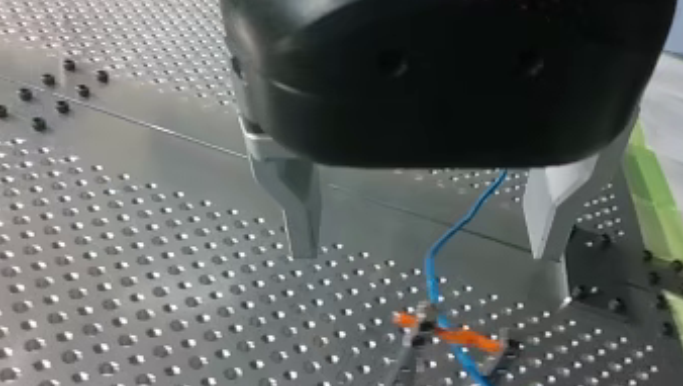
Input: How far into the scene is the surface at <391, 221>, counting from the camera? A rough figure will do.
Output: 19 in
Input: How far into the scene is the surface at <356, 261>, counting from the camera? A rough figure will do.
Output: 17 in
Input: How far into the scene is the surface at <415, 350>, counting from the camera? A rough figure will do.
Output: 7 in
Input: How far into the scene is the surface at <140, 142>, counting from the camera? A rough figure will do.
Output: 19 in
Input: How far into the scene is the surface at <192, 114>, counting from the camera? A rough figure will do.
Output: 21 in
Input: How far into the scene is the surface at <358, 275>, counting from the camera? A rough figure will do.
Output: 17 in
